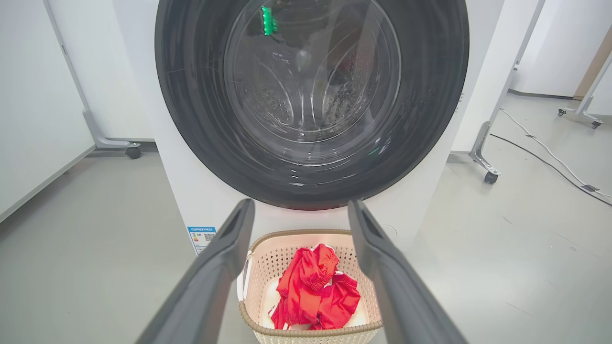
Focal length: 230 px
depth to point (352, 300) ... 48.3 cm
distance from point (477, 272) to the door at (311, 95) ... 63.7 cm
nearer to lens (the door at (311, 95) / point (315, 254)) ... the door at (311, 95)
distance between point (276, 278) and point (554, 149) ... 180.8 cm
point (554, 149) range from camera ... 134.6 cm
lens-to-point (293, 205) distance ... 46.3 cm
which nearer point (276, 278) or point (513, 152) ... point (276, 278)
measured distance point (315, 254) to point (293, 205) ... 12.4 cm
